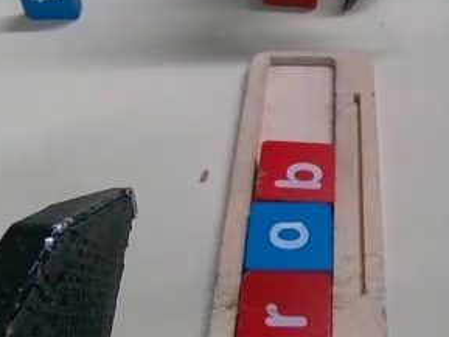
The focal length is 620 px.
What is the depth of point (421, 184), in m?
0.257
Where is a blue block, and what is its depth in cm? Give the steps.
Position in the image: (289, 235)
Endpoints: (247, 235), (331, 238)
Size in the image = √((331 − 247)² + (238 − 235)²) = 84 px
True size ≈ 3.1 cm
Depth = focal length × true size / size in the image = 620 × 3.1 / 84 = 22.9 cm
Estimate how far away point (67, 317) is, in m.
0.075
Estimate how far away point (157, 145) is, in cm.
27.4
